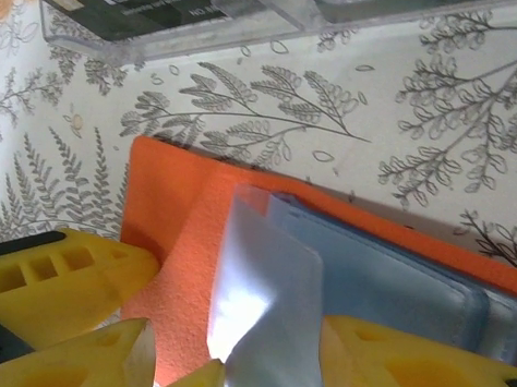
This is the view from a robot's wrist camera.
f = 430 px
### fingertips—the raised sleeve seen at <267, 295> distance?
Looks like 38 millimeters.

